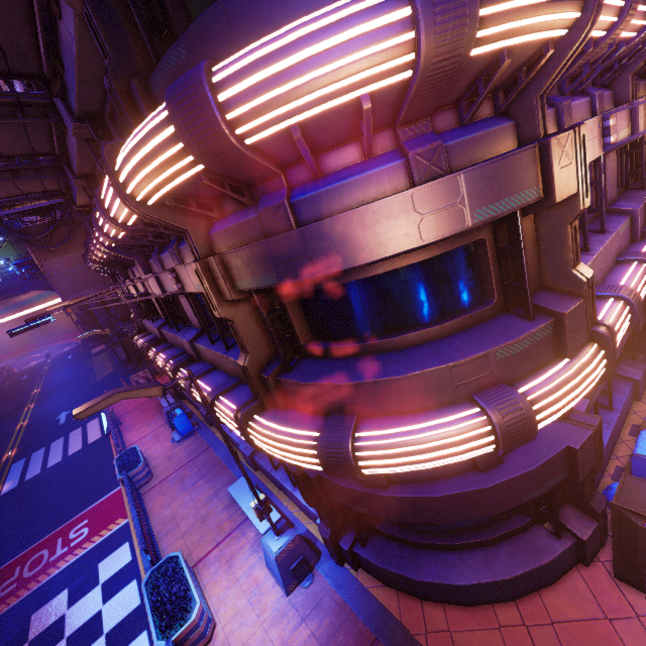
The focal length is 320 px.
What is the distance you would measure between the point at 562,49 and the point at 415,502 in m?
6.58

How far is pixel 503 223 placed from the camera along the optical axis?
4.52 meters

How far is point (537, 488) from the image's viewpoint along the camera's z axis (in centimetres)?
534

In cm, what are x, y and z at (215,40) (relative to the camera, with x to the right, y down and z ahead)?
(-115, -303, 347)

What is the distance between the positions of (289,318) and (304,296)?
479 mm

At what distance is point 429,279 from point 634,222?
6578mm

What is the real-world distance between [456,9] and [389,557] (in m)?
8.72

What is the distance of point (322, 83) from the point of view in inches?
117

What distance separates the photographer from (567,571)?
6258 mm

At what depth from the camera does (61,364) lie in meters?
45.0

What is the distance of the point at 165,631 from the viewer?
700 centimetres

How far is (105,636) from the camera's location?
27.2 feet

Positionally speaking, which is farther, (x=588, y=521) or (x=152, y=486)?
(x=152, y=486)

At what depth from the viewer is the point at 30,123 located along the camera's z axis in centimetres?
914

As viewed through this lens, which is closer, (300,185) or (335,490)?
(300,185)

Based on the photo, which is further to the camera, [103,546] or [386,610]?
[103,546]

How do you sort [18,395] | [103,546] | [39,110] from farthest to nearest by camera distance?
[18,395], [103,546], [39,110]

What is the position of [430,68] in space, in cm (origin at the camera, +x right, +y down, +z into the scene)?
(100, -237, 300)

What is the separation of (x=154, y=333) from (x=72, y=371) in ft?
103

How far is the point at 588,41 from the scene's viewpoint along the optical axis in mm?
4363

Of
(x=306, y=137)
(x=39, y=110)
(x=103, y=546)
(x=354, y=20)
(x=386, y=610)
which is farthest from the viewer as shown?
(x=103, y=546)

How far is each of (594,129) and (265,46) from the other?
5.82 metres

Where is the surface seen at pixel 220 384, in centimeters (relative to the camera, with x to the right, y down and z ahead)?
(-249, 148, 784)
